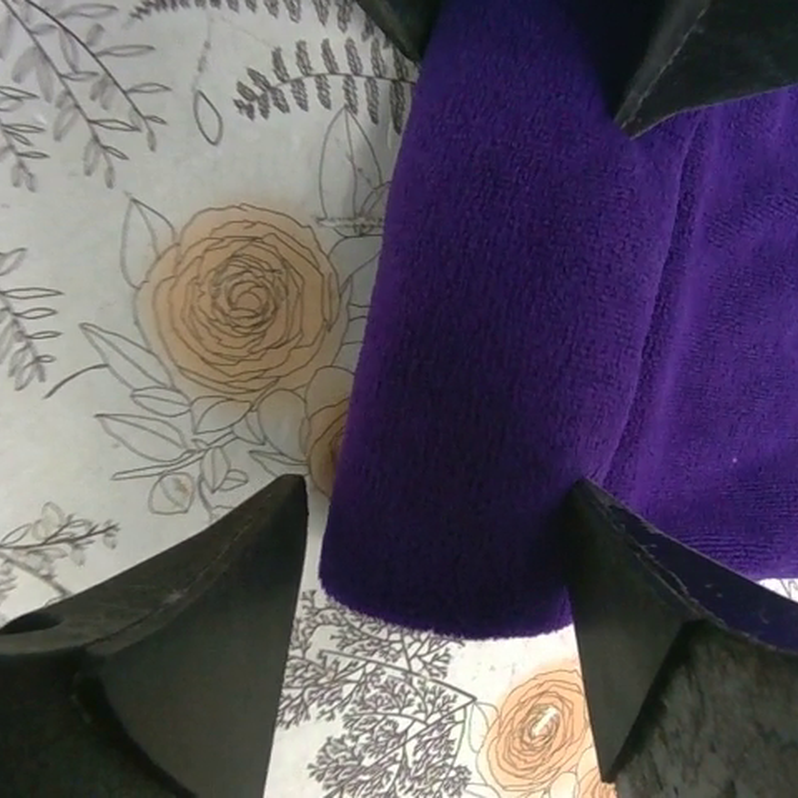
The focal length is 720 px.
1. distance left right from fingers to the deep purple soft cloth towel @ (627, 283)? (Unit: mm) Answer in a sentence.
I'd say 37 mm to the right.
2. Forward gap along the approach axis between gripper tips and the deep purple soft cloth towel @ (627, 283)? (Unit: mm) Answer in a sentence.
It's 24 mm.
